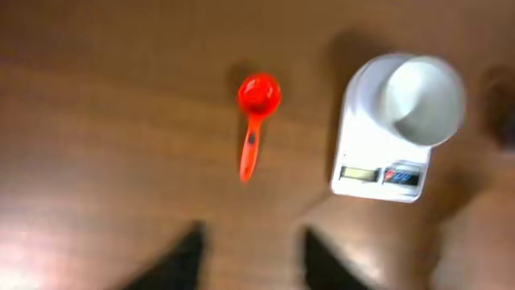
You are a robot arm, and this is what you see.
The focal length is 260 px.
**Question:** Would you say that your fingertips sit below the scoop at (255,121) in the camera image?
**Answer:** Yes

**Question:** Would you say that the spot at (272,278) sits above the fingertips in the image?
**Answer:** No

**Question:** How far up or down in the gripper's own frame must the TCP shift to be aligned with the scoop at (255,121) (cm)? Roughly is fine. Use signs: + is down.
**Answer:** 7

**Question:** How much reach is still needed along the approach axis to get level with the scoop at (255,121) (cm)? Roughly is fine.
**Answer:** 31

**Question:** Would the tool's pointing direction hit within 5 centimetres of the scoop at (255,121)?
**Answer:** No

